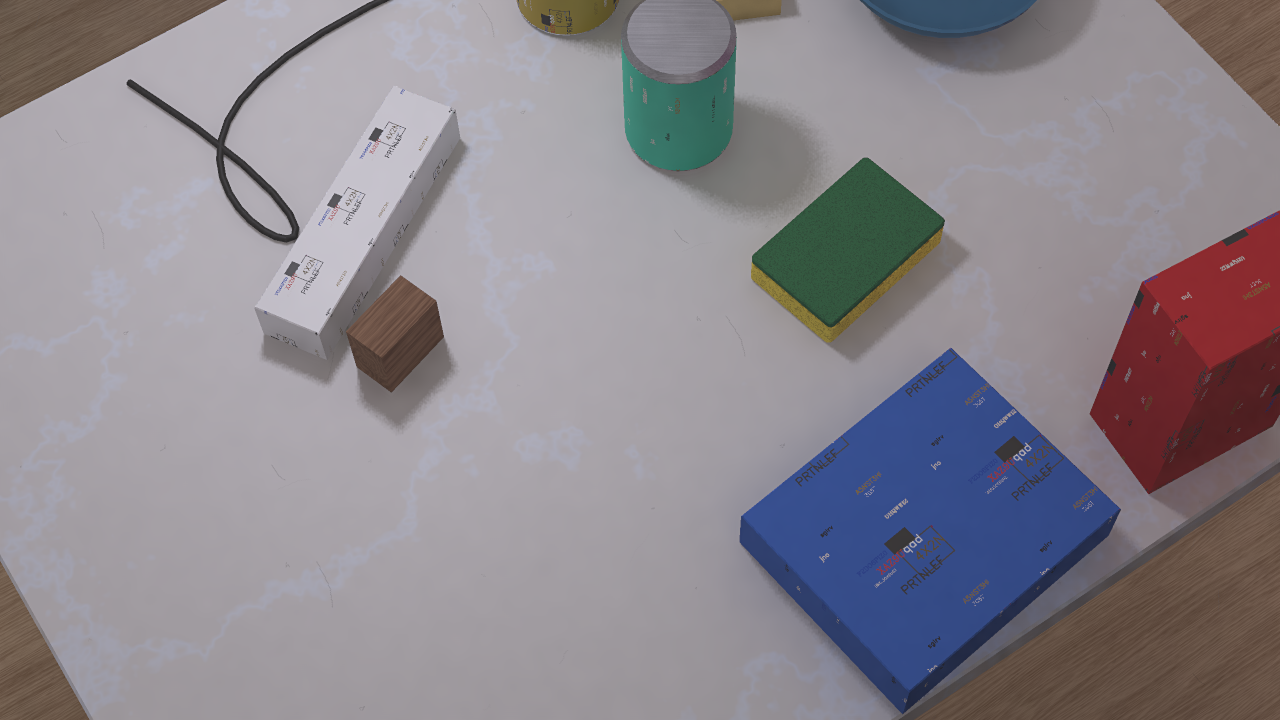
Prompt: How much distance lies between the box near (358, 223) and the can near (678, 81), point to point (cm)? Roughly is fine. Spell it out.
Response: twenty-three centimetres

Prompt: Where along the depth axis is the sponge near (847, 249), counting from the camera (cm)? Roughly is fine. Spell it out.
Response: one hundred thirty-four centimetres

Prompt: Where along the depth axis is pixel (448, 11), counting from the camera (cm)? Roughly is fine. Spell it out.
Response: one hundred forty-seven centimetres

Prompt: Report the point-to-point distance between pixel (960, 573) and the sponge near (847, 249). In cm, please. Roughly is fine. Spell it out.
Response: twenty-four centimetres

